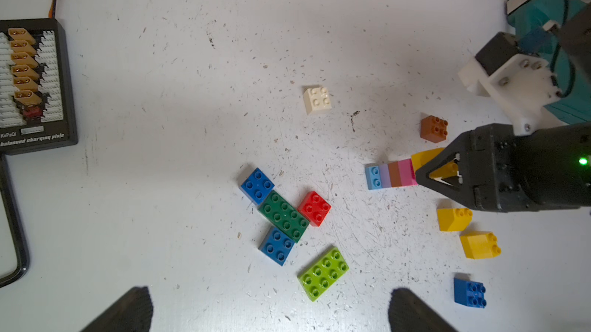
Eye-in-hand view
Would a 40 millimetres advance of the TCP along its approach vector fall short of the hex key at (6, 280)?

Yes.

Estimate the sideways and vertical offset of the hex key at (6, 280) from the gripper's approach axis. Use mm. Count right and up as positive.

-260, -120

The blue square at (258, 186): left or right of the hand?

left

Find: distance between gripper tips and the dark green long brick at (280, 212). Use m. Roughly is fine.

0.22

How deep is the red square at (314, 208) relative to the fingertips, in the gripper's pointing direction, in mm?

197

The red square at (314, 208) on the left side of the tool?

No.

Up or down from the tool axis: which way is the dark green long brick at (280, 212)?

down

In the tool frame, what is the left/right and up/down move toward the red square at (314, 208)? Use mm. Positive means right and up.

57, -107

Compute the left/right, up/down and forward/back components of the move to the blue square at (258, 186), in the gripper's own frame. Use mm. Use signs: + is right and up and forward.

-15, -77, 198

